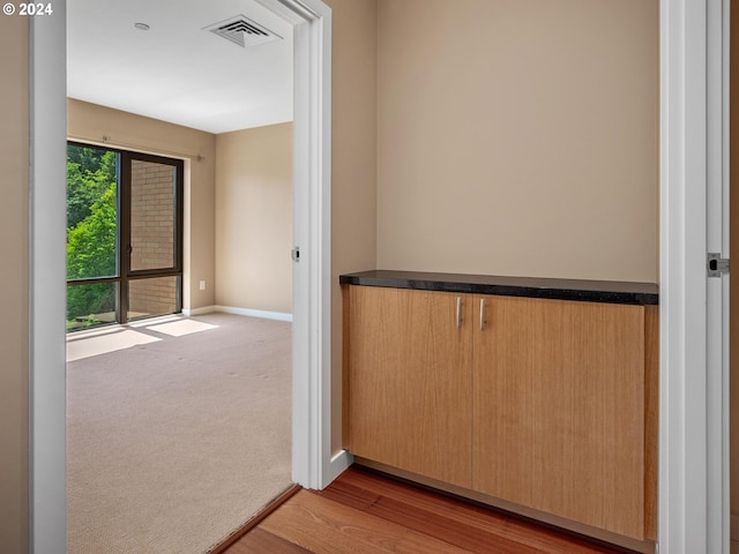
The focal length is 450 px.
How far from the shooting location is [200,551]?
1.52 meters

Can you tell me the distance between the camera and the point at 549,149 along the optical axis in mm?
1869

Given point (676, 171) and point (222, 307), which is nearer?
point (676, 171)

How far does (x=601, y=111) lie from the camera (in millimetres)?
1766

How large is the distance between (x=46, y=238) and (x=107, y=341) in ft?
13.9

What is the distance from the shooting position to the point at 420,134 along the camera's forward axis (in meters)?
2.15

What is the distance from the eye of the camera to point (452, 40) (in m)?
2.07

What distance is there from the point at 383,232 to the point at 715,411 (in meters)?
1.48

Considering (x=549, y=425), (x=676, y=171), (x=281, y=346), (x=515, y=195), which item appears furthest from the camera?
(x=281, y=346)

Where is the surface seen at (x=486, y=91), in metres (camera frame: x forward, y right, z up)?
(1.99, 0.52, 0.82)

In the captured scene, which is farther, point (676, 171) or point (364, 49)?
point (364, 49)

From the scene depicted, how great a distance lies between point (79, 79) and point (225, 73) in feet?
4.47

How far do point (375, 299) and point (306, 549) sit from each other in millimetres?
957

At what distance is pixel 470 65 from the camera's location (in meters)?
2.03

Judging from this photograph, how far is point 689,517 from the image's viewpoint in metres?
1.34

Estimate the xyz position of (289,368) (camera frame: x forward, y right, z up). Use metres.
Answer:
(3.67, -0.66, -0.75)

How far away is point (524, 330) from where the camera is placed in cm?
161

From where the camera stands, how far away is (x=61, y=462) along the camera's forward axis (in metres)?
1.04

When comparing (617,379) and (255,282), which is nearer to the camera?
(617,379)

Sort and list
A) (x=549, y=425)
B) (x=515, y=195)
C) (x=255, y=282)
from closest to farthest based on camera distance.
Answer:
1. (x=549, y=425)
2. (x=515, y=195)
3. (x=255, y=282)

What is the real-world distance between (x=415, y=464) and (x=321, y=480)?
403 millimetres

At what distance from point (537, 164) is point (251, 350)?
126 inches

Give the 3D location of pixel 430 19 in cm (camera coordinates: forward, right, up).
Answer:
(211, 29, 122)
